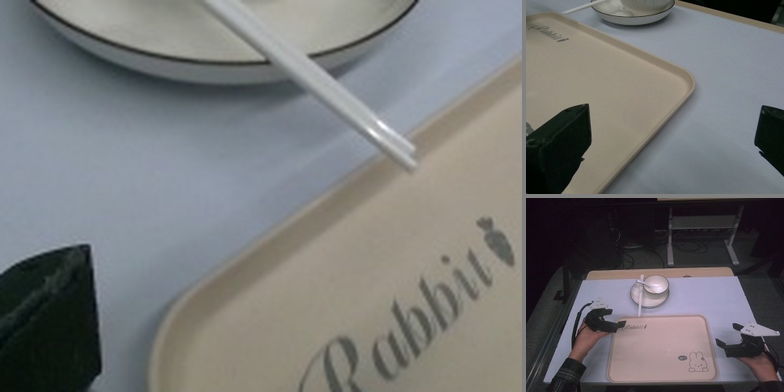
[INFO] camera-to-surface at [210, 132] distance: 0.229 m
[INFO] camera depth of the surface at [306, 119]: 0.237 m
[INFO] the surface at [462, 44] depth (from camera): 0.273 m
